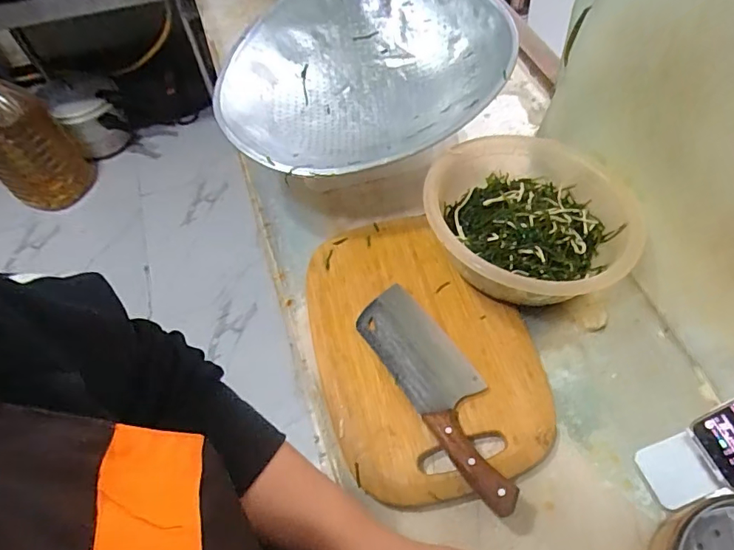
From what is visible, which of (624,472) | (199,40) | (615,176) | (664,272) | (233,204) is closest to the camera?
(624,472)

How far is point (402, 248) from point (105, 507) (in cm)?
48.6

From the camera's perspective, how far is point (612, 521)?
1.487 ft

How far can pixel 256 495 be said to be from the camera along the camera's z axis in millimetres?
324

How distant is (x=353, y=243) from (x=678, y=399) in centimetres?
43.6

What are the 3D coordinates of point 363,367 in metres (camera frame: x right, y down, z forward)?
(-0.002, 0.105, 0.562)

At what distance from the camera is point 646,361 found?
549 millimetres

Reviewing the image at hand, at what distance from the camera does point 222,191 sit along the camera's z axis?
1.725 meters

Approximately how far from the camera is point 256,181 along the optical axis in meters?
0.770

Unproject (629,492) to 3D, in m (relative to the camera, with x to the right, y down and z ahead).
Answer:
(0.267, 0.221, 0.466)

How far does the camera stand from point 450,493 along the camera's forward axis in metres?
0.476

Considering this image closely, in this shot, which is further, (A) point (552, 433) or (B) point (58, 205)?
(B) point (58, 205)

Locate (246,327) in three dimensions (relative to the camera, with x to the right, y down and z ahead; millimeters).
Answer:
(-346, 158, 1518)

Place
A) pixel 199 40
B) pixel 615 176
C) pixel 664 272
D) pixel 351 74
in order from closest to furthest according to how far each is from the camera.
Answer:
pixel 664 272, pixel 615 176, pixel 351 74, pixel 199 40

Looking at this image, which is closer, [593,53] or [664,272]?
[664,272]

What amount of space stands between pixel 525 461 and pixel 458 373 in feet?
0.379

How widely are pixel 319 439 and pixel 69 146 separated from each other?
1.785m

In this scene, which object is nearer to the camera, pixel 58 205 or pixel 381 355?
pixel 381 355

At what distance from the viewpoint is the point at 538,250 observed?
1.925 ft

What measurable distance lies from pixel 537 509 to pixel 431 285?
28.1cm

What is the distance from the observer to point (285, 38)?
82.0 cm

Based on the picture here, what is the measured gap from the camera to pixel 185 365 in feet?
1.124

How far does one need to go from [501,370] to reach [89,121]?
74.20 inches
